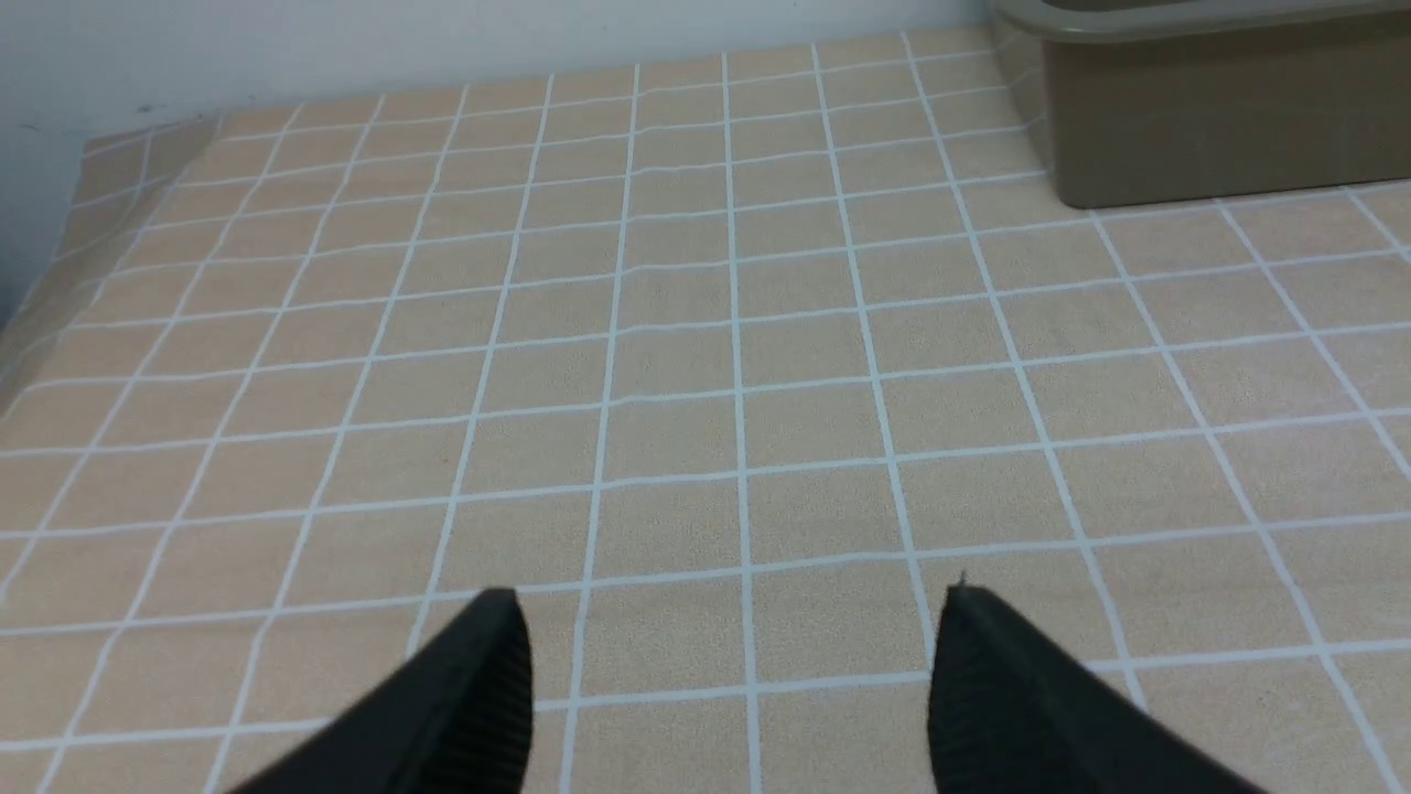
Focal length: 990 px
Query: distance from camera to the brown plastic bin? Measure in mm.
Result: 348 millimetres.
